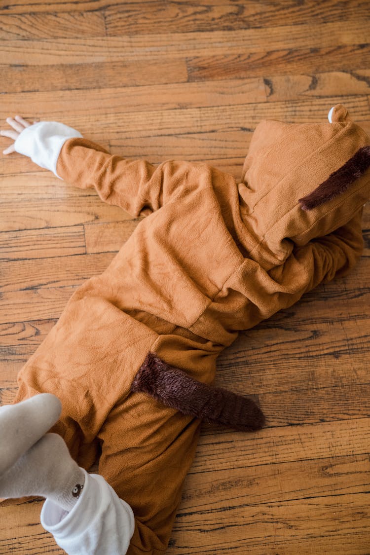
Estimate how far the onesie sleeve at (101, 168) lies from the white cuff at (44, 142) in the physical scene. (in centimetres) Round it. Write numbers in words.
fourteen centimetres
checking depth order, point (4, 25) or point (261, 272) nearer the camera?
point (261, 272)
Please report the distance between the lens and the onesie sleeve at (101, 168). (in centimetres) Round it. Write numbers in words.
one hundred forty-four centimetres
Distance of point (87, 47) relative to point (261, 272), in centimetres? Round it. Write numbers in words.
sixty-nine centimetres
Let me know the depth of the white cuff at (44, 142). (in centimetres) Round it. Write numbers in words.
one hundred forty-eight centimetres
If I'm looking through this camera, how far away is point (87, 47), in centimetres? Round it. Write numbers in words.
one hundred sixty-two centimetres
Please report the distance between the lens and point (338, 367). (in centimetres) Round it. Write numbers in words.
one hundred fifty-one centimetres
